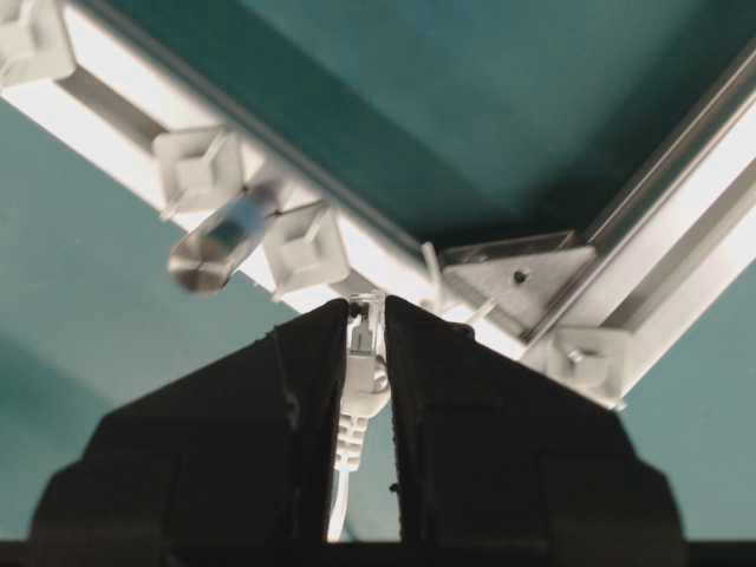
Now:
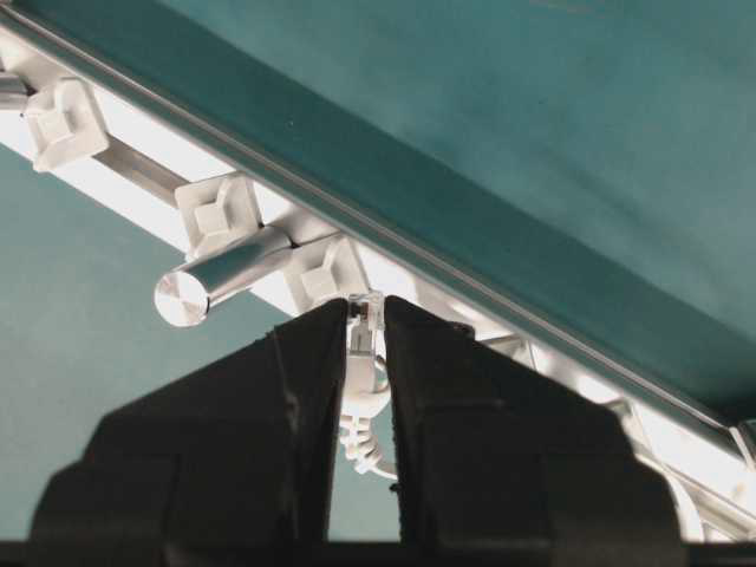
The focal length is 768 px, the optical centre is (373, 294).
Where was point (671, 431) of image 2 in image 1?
[367, 241]
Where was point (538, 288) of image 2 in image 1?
[268, 105]
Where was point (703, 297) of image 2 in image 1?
[417, 128]
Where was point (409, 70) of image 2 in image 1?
out of view
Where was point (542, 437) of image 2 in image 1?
on the gripper
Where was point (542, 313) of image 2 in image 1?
[269, 129]
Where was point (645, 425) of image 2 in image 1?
[344, 233]
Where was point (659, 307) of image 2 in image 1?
[378, 135]
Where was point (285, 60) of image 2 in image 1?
out of view
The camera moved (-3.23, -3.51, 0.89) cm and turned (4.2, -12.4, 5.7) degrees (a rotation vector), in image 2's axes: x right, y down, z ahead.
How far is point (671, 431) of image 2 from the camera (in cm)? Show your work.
In image 1: (367, 241)
Lens distortion: small
With the camera's turn undone = (367, 241) rotated by (-4.2, 12.4, -5.7) degrees = (533, 289)
Parallax in y = 289 − 431 = -142 px
Pixels from centre = 289 − 294 = -5 px
Depth = (focal length × move down − pixels from centre × move ahead) ÷ parallax = (768 × (-3.51) − (-5) × 0.89) ÷ (-142) = (-2695.68 − (-4.45)) ÷ (-142) = -2691.23 ÷ (-142) = 19.0 cm
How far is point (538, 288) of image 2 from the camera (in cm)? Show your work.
In image 1: (268, 105)
Lens distortion: small
With the camera's turn undone = (268, 105) rotated by (-4.2, 12.4, -5.7) degrees = (420, 168)
Parallax in y = 168 − 288 = -120 px
Pixels from centre = 168 − 294 = -126 px
Depth = (focal length × move down − pixels from centre × move ahead) ÷ parallax = (768 × (-3.51) − (-126) × 0.89) ÷ (-120) = (-2695.68 − (-112.14)) ÷ (-120) = -2583.54 ÷ (-120) = 21.5 cm
